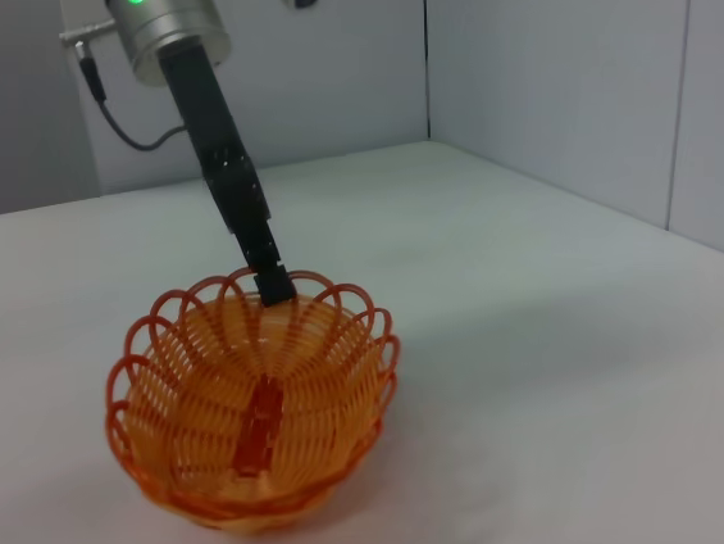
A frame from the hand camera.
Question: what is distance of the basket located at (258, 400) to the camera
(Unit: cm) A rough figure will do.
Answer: 41

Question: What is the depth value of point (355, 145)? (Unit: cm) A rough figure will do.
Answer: 94

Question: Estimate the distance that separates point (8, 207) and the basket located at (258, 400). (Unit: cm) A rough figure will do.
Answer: 69

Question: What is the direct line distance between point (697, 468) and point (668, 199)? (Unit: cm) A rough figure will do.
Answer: 32

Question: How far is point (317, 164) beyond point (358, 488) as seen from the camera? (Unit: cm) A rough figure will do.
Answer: 54

